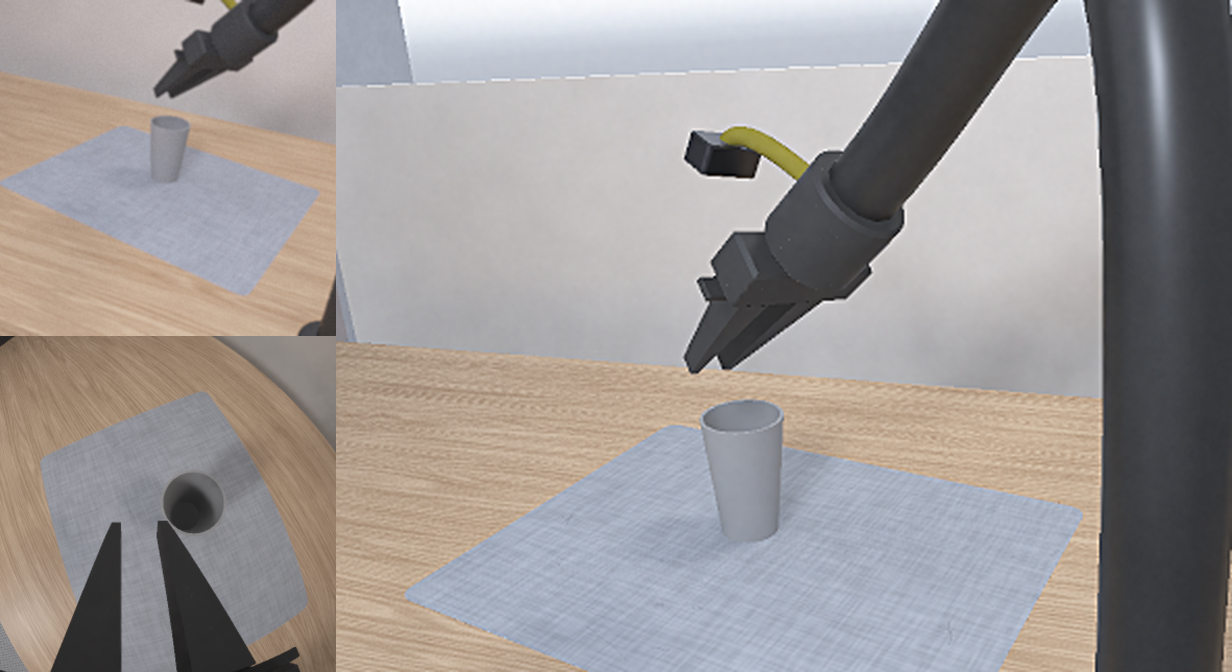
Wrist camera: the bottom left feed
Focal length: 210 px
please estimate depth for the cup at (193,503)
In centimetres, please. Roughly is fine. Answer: Its depth is about 32 centimetres.
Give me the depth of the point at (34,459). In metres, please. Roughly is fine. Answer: The camera is 0.35 metres from the point at (34,459).
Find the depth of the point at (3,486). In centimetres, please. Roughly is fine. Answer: Depth: 33 centimetres.
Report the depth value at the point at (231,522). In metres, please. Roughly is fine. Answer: It's about 0.33 metres away.
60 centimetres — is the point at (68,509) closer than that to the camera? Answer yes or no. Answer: yes
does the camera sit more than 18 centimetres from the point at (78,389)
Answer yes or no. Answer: yes
